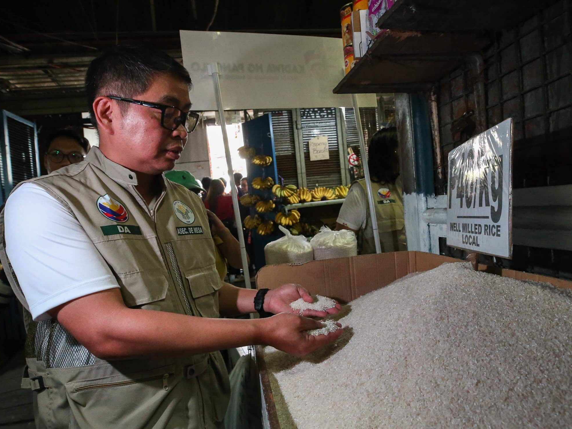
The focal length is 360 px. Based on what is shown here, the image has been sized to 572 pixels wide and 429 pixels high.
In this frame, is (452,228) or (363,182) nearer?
(452,228)

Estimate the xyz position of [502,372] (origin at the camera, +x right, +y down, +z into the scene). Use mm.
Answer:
(372, 272, 612)

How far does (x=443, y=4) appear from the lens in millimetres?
831

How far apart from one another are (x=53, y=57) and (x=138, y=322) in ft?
17.8

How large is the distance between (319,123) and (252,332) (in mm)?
4353

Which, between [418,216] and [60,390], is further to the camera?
[418,216]

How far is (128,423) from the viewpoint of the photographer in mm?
797

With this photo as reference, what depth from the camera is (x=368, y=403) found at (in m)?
0.68

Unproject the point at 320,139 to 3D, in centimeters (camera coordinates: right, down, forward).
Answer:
(46, -100, 473)

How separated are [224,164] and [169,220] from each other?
819 centimetres

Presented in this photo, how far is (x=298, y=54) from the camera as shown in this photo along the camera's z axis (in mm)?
1946

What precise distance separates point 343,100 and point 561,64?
1201 millimetres

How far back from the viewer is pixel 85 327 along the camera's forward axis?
688 mm

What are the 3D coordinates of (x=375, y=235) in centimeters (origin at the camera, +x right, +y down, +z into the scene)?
(49, 12, 196)

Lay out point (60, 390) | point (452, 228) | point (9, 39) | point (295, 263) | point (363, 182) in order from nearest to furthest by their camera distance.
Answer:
point (60, 390)
point (452, 228)
point (295, 263)
point (363, 182)
point (9, 39)

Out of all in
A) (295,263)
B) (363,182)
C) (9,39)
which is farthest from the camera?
(9,39)

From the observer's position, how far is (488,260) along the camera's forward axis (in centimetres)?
131

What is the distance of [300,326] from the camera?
0.83 metres

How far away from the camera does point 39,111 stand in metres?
5.51

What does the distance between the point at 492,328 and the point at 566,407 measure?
0.18 meters

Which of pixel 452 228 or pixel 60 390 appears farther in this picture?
pixel 452 228

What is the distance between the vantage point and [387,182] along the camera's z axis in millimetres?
2527

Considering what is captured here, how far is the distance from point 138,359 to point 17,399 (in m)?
2.89
